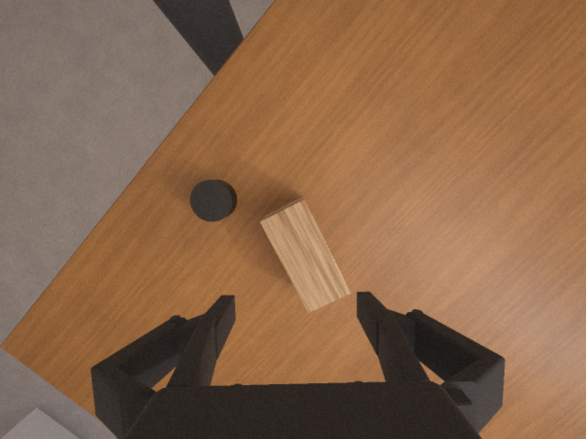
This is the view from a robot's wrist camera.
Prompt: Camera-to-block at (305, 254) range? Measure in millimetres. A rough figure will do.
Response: 238

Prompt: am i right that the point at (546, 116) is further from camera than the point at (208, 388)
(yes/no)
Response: Yes

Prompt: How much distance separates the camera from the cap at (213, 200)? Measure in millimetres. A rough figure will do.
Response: 255

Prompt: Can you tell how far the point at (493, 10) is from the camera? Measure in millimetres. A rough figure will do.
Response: 247

